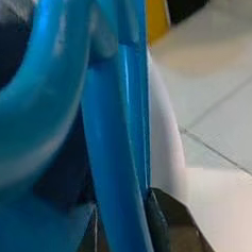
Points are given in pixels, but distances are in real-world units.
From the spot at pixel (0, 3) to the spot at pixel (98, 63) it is 31 centimetres.
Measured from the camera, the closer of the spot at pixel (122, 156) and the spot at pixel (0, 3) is the spot at pixel (122, 156).
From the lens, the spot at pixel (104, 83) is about 6 centimetres away.
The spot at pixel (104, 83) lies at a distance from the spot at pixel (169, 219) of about 3 centimetres.
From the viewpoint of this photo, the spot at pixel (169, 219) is 8 centimetres away.
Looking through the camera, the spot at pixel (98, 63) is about 6 centimetres away.
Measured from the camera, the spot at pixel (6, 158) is 5 centimetres away.
